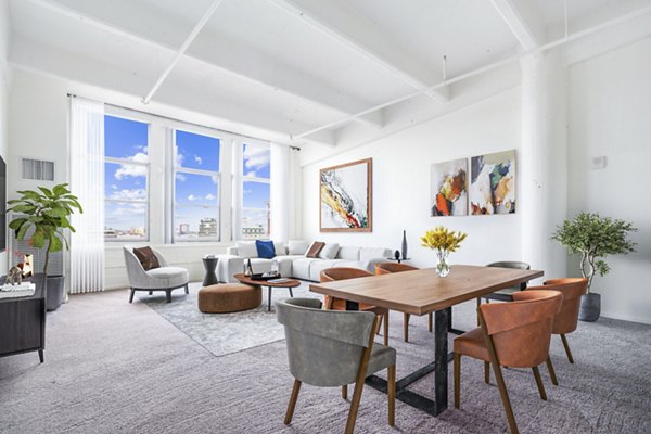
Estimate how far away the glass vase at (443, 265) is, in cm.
280.3
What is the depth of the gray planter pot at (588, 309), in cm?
403.5
